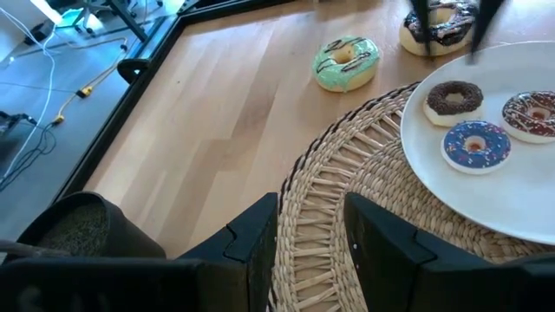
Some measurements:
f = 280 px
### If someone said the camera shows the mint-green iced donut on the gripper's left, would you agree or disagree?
Disagree.

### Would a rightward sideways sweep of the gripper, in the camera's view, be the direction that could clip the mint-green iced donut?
Yes.

